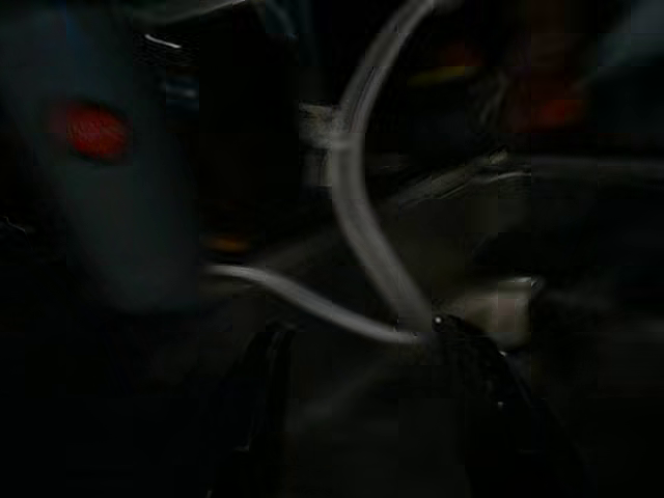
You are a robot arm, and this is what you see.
Prompt: the surface at column 37, row 169 or the surface at column 500, row 327 nearer to camera
A) the surface at column 37, row 169 B) the surface at column 500, row 327
Response: A) the surface at column 37, row 169

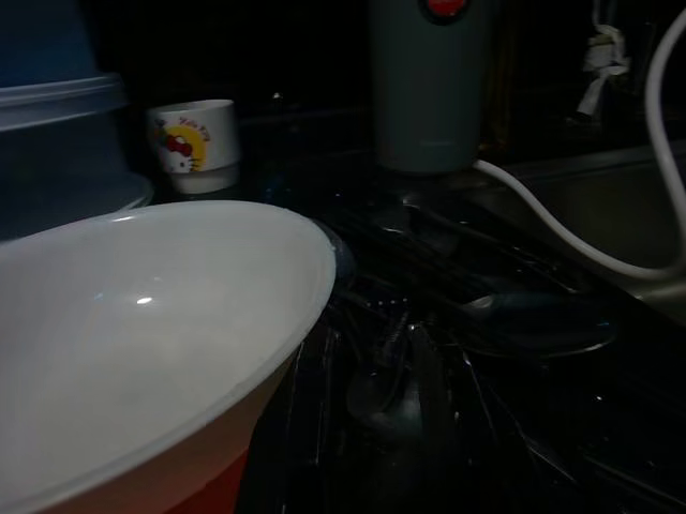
Prompt: the surface at column 268, row 220 or the surface at column 605, row 40 nearer to camera
A) the surface at column 268, row 220 B) the surface at column 605, row 40
Response: A) the surface at column 268, row 220

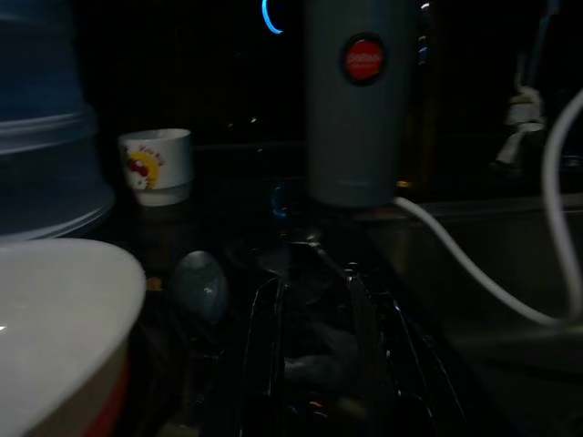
Prompt: the surface at column 336, row 109 or the surface at column 97, row 254 nearer to camera
A) the surface at column 97, row 254 B) the surface at column 336, row 109
Response: A) the surface at column 97, row 254

